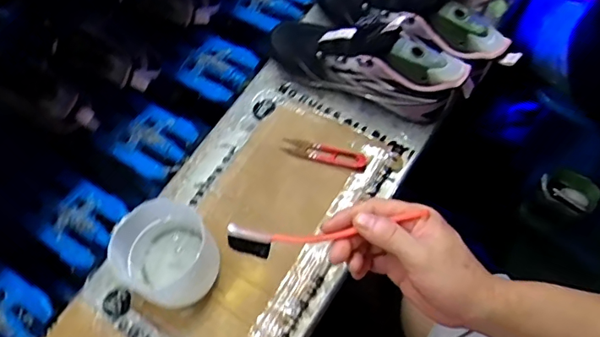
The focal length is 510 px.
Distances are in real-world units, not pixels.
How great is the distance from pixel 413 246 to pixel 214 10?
0.51 m

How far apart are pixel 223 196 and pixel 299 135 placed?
0.388 ft

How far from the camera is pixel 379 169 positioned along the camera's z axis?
1.971 feet

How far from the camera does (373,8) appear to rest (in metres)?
0.63

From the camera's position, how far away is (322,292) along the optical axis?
0.54 metres

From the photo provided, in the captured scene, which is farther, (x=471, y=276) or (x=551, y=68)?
(x=551, y=68)

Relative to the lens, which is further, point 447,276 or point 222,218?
point 222,218

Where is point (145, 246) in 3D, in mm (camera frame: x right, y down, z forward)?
(-169, 85, 554)

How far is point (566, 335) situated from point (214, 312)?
328 millimetres

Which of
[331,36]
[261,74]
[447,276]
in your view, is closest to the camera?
[447,276]

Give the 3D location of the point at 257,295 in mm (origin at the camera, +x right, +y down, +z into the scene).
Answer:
(-46, 136, 542)

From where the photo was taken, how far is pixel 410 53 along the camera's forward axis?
0.57m

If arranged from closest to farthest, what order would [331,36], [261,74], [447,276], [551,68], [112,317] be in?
[447,276]
[112,317]
[331,36]
[261,74]
[551,68]

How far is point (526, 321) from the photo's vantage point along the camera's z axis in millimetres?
396

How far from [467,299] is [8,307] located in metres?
0.51

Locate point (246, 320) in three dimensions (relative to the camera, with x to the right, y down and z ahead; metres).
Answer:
(-0.057, 0.161, 0.535)

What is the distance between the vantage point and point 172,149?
0.67m

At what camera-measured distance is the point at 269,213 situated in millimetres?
592

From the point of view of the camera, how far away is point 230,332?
52.9 cm

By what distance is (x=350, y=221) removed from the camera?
0.42m

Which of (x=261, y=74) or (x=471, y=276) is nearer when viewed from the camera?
(x=471, y=276)

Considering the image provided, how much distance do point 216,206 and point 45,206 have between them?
230 millimetres

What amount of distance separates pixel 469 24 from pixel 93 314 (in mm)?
523
